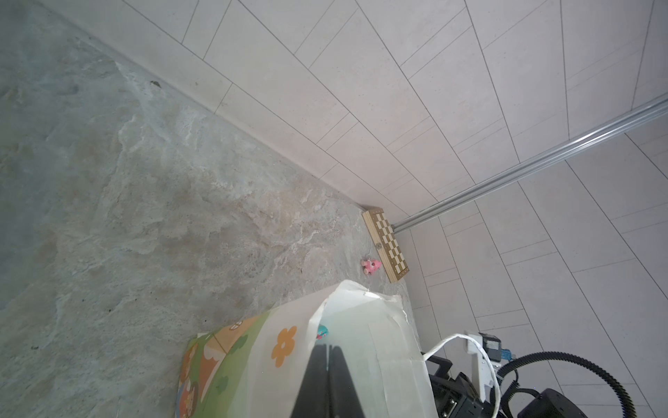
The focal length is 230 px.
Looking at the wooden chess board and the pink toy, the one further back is the wooden chess board.
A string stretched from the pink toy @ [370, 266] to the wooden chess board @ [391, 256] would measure 14.0cm.
